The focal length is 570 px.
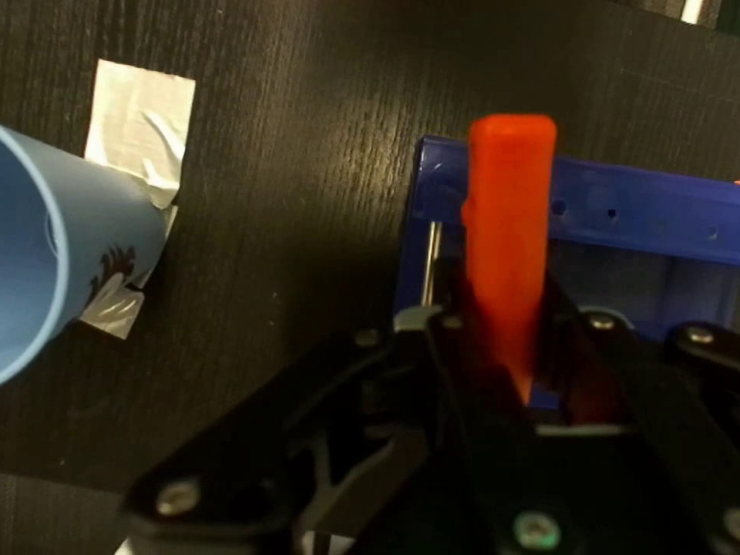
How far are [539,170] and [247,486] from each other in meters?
0.095

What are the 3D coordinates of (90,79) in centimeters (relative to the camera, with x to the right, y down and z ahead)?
(-14.5, -10.3, 30.3)

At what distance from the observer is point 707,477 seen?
7.2 centimetres

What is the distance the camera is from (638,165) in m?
0.299

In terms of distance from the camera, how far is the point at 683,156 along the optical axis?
29.6cm

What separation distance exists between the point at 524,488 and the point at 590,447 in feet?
0.082

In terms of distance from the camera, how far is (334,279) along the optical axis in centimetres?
30.8

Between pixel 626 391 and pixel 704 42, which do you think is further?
pixel 704 42

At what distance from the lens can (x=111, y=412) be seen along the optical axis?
1.040 ft

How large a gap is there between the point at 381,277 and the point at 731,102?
0.683 feet

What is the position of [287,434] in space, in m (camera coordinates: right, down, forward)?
(-0.013, 0.025, 0.092)

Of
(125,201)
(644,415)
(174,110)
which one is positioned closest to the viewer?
(644,415)

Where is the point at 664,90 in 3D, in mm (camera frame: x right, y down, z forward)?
(157, -100, 294)

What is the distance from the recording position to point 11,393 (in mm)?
317

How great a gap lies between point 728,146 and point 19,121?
37.4cm

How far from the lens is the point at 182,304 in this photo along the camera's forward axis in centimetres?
31.1

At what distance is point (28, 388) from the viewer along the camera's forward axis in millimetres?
317

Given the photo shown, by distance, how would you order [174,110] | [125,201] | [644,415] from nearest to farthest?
1. [644,415]
2. [125,201]
3. [174,110]

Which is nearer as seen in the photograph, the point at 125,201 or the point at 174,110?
the point at 125,201

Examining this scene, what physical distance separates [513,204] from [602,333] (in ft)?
0.119

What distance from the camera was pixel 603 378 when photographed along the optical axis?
0.110 metres

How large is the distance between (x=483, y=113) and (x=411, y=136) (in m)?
0.040

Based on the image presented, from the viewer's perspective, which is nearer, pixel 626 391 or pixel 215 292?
pixel 626 391
